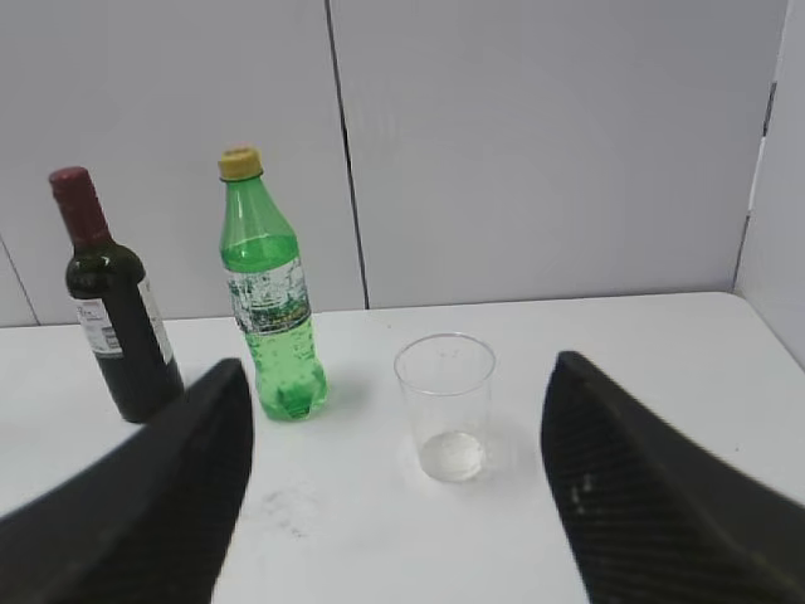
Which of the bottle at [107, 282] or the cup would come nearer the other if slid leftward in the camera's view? The cup.
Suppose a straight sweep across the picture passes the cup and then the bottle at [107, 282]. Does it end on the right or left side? Left.
